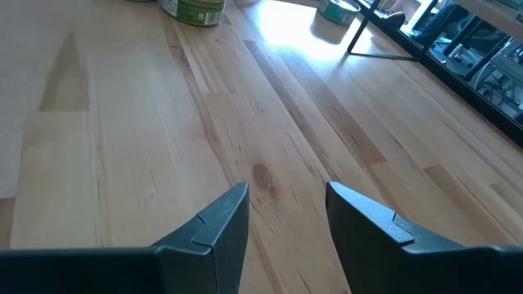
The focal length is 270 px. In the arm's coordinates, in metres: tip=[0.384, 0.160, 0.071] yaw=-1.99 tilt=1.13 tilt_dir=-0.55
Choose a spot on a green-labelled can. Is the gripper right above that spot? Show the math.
Green-labelled can: pixel (200, 13)
Where the gripper would land: (247, 263)
Offset right in the image ~ -0.085 m
Offset up in the image ~ 0.294 m
Image right, in the arm's axes = (cos(yaw), sin(yaw)) = (cos(-1.99), sin(-1.99)) = (-0.407, -0.913)
Image up, in the arm's axes = (-sin(yaw), cos(yaw)) = (0.913, -0.407)
Move = offset right * image right + offset up * image up = -0.085 * (-0.407, -0.913) + 0.294 * (0.913, -0.407) = (0.303, -0.042) m
Goal = tip + move = (0.384, 0.160) + (0.303, -0.042) = (0.687, 0.118) m
Length of the move = sqrt(0.303**2 + (-0.042)**2) = 0.306 m
Lined up (within 0.02 m)? 0.306 >= 0.02, so no
